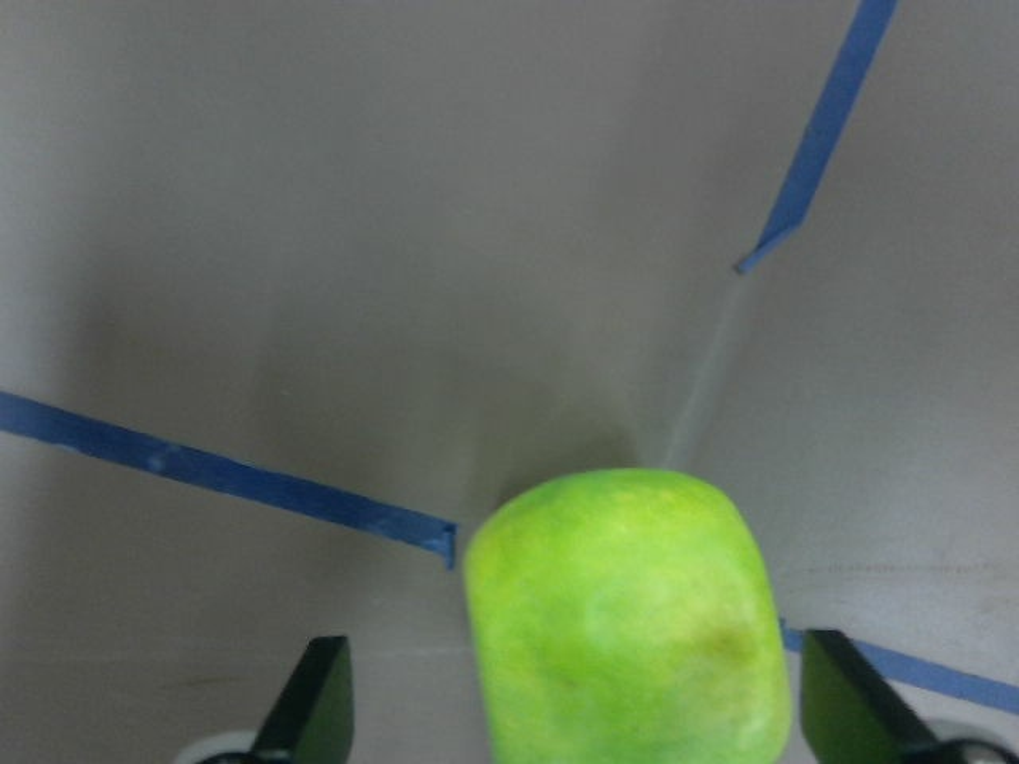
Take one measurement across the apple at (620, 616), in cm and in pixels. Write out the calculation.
Real span ≈ 7.7 cm
Endpoints: (470, 616), (776, 616)
Span in pixels = 776 - 470 = 306 px
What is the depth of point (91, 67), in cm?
17.3
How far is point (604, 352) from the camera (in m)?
0.206
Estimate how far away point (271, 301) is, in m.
0.191
